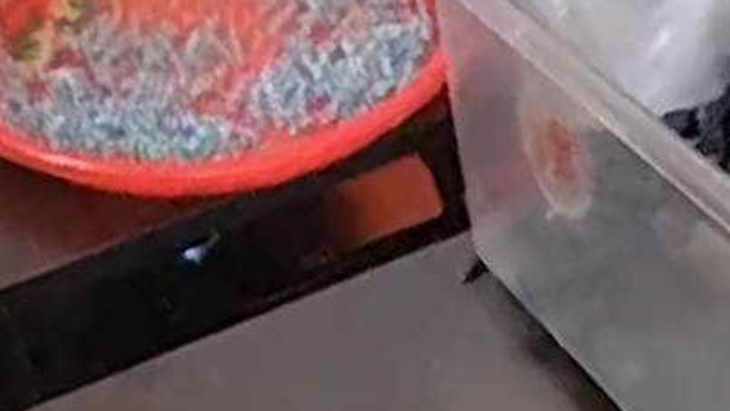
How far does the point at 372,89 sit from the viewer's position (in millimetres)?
566

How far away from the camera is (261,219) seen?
1.817 feet

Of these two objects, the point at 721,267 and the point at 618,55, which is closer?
the point at 721,267

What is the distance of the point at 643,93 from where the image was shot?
0.53 m

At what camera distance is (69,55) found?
1.966 feet

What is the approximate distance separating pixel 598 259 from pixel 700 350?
5.3 cm

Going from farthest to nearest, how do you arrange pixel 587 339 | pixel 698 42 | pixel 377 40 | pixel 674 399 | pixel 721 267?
pixel 377 40 → pixel 698 42 → pixel 587 339 → pixel 674 399 → pixel 721 267

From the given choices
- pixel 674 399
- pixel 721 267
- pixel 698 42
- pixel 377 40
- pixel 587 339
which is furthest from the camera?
pixel 377 40

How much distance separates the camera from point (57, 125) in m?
0.56

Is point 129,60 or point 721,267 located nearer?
point 721,267

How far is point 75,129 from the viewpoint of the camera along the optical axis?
0.55 m

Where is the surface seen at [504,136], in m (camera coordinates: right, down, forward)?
(0.049, -0.024, 0.468)

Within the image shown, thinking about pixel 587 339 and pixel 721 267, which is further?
pixel 587 339

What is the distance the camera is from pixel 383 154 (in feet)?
1.84

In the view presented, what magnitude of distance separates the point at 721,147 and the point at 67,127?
0.26m

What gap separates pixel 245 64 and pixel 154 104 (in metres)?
0.05

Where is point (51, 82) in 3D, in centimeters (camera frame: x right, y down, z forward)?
(-13.9, -5.5, 58.0)

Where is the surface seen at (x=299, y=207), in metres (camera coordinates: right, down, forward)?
(-0.028, 0.001, 0.560)

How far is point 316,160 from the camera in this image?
536mm

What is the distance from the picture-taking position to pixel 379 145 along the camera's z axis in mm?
551

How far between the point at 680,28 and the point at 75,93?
25.4 centimetres

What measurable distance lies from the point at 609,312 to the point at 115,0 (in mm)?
306

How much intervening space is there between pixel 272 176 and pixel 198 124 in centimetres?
4.4
